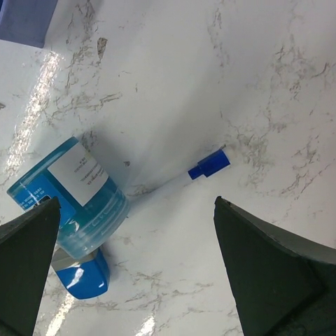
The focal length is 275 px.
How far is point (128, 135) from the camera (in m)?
0.231
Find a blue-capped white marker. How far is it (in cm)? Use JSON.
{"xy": [196, 174], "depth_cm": 22.7}
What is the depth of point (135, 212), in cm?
25.2
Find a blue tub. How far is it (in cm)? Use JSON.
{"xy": [79, 192], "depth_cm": 18.6}
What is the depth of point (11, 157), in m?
0.244
